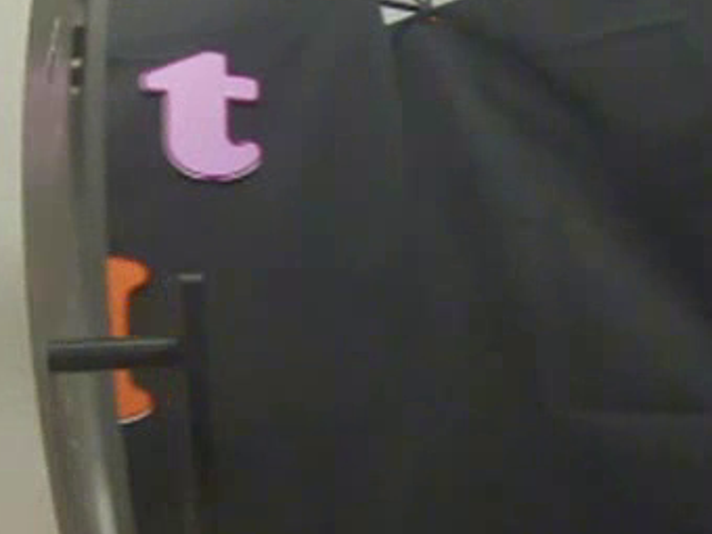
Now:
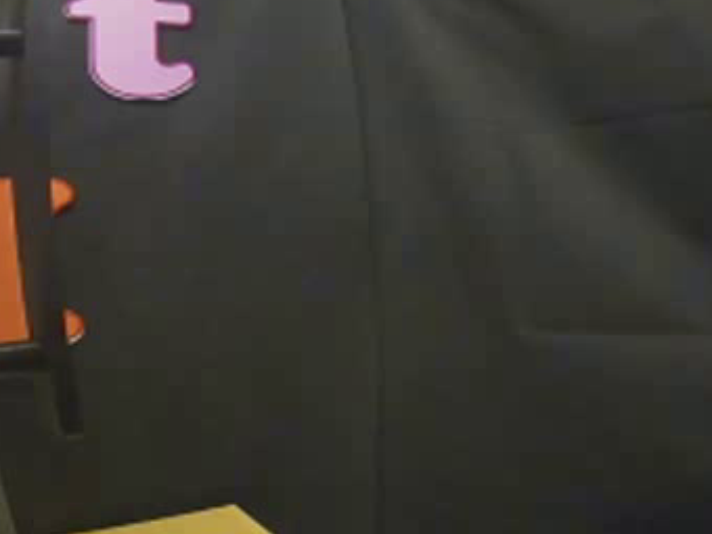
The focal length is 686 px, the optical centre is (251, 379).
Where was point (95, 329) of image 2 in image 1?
[161, 406]
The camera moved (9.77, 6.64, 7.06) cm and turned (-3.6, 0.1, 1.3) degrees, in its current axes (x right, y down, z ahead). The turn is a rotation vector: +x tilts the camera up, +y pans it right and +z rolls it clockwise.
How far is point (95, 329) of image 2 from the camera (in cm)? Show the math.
In image 1: (161, 406)
Lens distortion: too large to triangulate
Depth: about 111.4 cm
